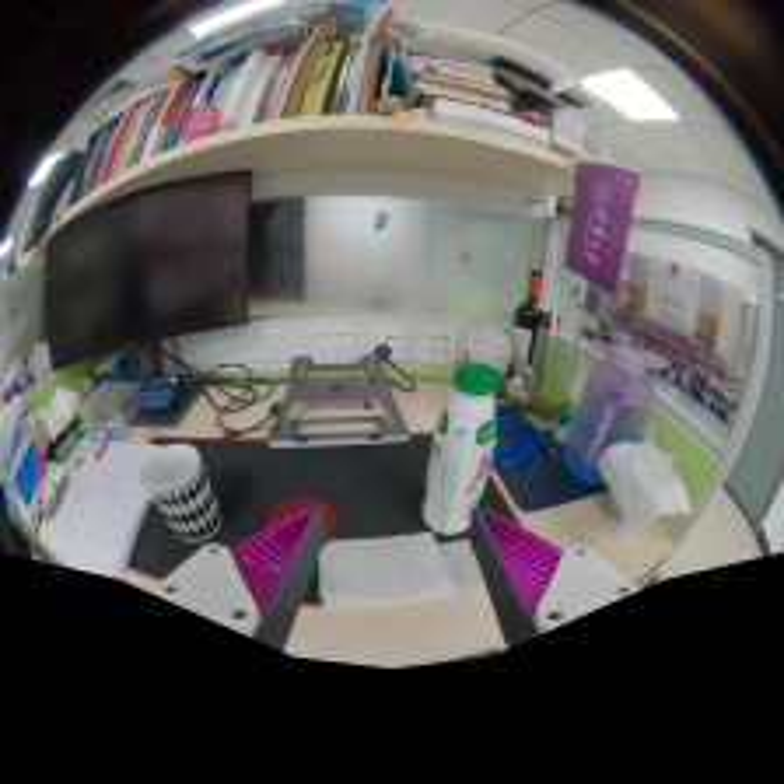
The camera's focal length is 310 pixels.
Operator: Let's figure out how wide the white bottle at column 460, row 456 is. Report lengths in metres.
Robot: Approximately 0.060 metres
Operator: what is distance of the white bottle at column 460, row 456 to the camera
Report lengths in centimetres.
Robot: Approximately 26.9 centimetres
